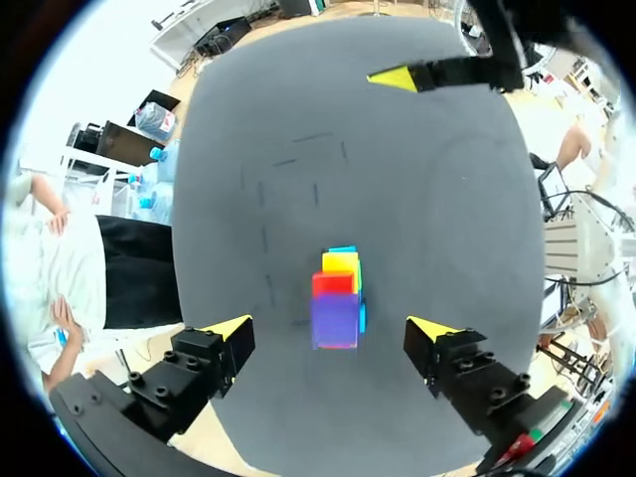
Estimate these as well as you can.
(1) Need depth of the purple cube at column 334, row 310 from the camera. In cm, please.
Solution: About 15.5 cm
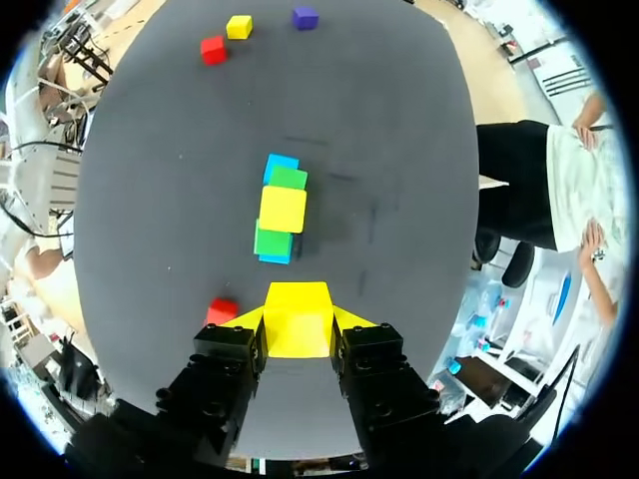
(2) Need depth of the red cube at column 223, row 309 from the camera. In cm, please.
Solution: About 20.8 cm
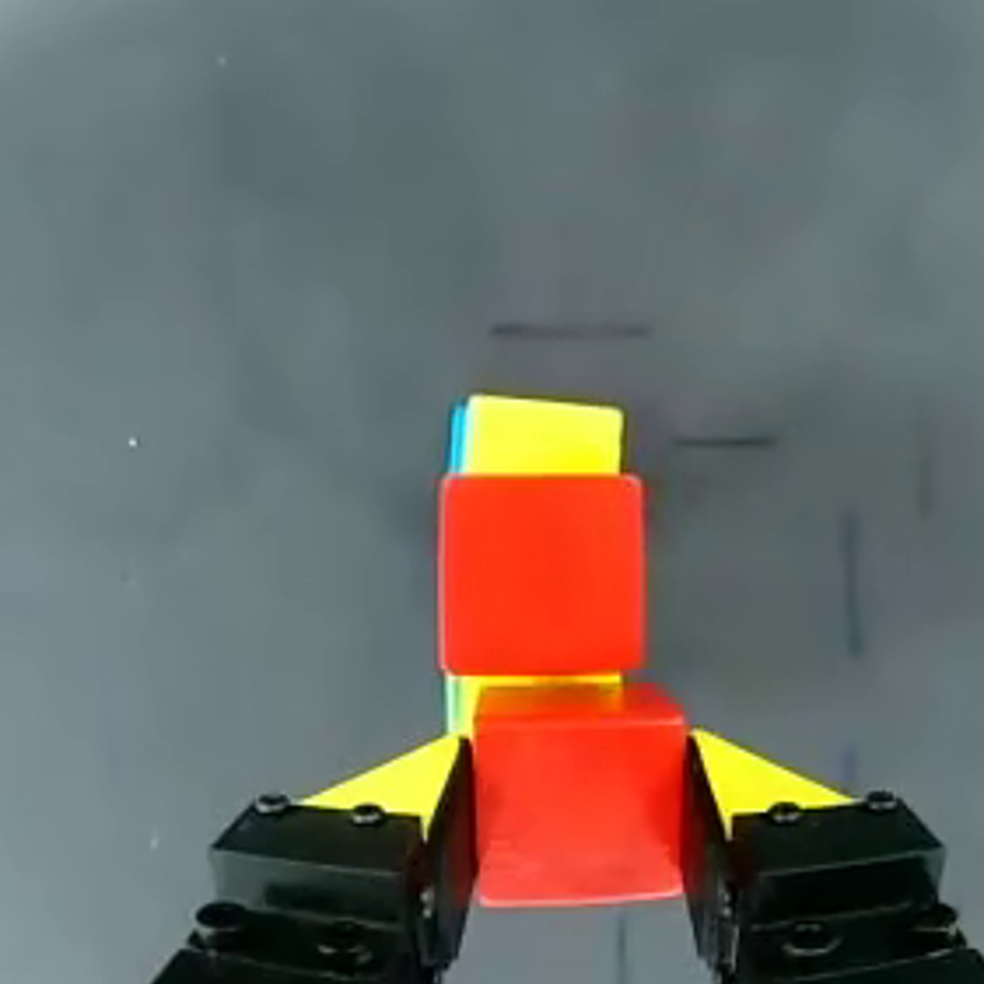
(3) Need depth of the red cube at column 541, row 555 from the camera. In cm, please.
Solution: About 10.8 cm
